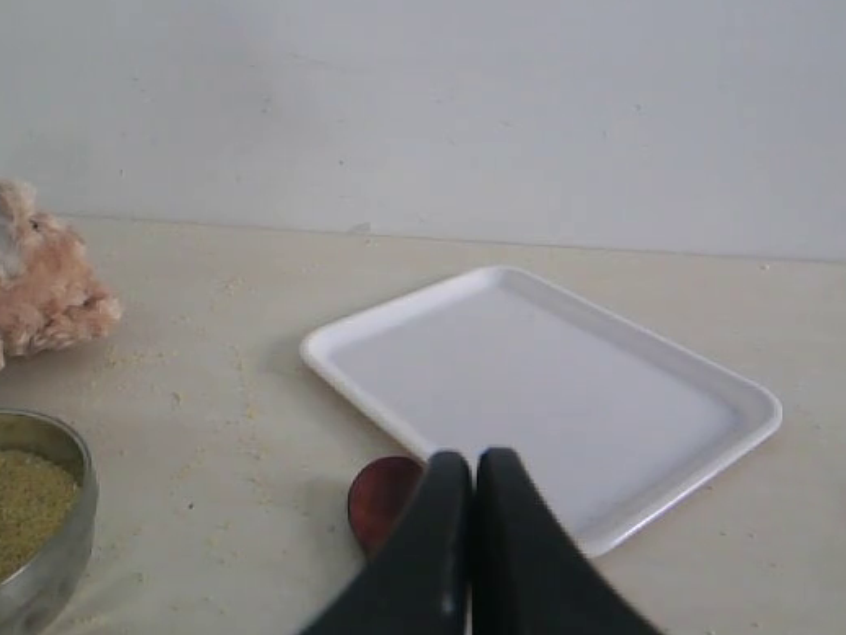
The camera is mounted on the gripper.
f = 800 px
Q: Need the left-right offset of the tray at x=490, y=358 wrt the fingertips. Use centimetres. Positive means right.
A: 1.3
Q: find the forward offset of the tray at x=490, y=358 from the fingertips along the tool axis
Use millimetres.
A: 381
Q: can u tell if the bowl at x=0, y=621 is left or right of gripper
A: left
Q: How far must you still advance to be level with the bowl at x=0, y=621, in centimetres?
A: 13.8
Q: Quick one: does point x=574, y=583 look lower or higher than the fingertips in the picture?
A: lower
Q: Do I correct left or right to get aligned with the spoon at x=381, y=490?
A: left
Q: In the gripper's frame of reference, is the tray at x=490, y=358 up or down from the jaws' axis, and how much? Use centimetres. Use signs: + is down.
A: 15.4
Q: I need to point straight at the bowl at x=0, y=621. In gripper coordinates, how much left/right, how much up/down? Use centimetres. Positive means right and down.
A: [-17.3, 14.5]
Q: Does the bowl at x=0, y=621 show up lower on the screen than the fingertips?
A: yes
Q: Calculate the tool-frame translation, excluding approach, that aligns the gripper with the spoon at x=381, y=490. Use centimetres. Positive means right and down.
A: [-4.4, 15.5]
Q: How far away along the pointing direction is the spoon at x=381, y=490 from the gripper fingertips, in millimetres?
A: 233
